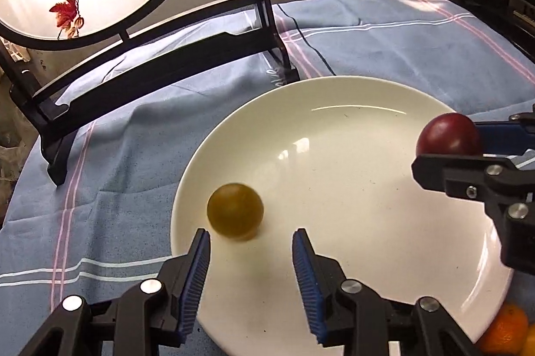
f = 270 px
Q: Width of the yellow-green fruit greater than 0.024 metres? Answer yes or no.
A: yes
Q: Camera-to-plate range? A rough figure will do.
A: 0.22 metres
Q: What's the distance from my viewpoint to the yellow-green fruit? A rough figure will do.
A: 0.17 metres
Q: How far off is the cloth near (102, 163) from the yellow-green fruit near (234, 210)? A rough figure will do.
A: 0.21 metres
